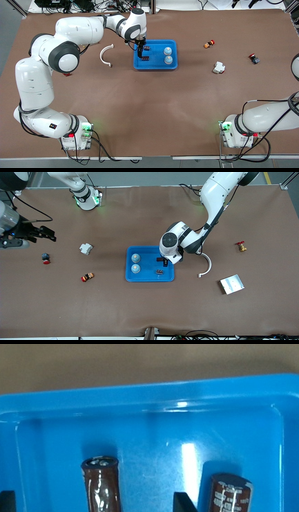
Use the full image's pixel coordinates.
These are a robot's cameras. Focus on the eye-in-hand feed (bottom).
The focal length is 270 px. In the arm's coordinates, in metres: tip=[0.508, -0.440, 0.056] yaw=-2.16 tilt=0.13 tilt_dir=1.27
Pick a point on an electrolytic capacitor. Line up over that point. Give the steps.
Electrolytic capacitor: pixel (103, 499)
Going straight down, the gripper lands at: (103, 482)
Gap right in the picture: about -0.001 m
Gap up in the picture: about -0.014 m
Picture right, in the arm's axes = (cos(yaw), sin(yaw)) = (cos(-2.16), sin(-2.16)) = (-0.556, -0.831)
Picture up, in the arm's axes = (-sin(yaw), cos(yaw)) = (0.831, -0.556)
Move = gap right * picture right + gap up * picture up = -0.001 * (-0.556, -0.831) + (-0.014) * (0.831, -0.556) = (-0.011, 0.009) m
Goal = tip + move = (0.508, -0.440) + (-0.011, 0.009) = (0.497, -0.431) m
Length of the move = sqrt((-0.011)^2 + 0.009^2) = 0.014 m
Lined up before moving (within 0.02 m)? 0.014 < 0.02, so yes
